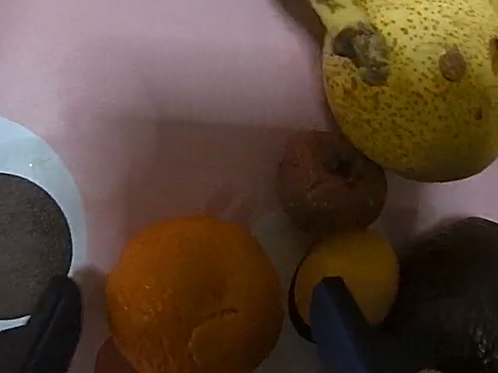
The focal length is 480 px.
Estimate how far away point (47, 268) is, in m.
0.126
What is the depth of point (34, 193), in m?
0.123
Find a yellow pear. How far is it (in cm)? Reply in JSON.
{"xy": [444, 18], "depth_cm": 9.2}
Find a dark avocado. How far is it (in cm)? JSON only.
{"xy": [461, 300], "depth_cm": 12.4}
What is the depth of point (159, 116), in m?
0.133
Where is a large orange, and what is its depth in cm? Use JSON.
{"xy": [194, 304], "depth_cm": 10.3}
